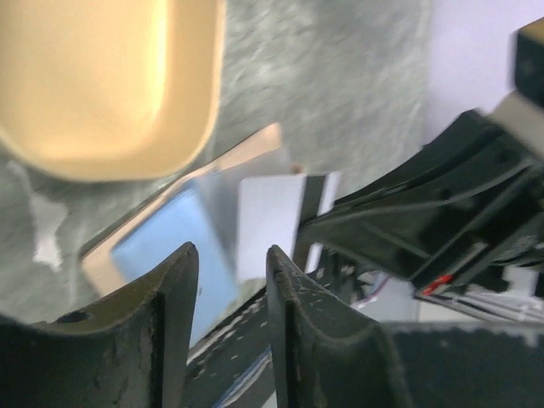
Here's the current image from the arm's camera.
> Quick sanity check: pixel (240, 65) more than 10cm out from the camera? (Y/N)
Y
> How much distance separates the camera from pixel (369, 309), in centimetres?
approximately 56.4cm
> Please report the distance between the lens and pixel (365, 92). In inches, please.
approximately 16.6in
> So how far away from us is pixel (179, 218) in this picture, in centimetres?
approximately 21.9cm
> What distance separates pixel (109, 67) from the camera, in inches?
approximately 6.8in
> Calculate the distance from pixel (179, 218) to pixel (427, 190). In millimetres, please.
approximately 144mm
